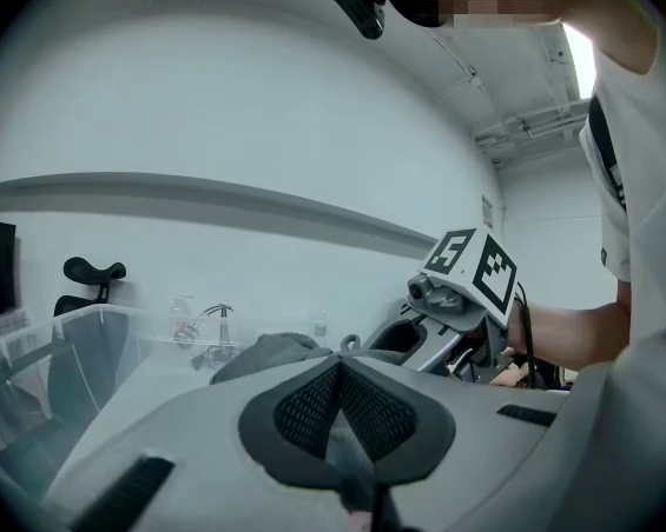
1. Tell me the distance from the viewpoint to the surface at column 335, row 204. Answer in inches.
33.0
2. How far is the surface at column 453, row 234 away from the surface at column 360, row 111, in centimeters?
118.1
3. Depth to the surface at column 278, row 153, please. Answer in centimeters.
71.4
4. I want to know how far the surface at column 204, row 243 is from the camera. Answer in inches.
29.0
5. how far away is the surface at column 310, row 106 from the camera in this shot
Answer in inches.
30.1
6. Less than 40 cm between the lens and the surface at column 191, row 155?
No
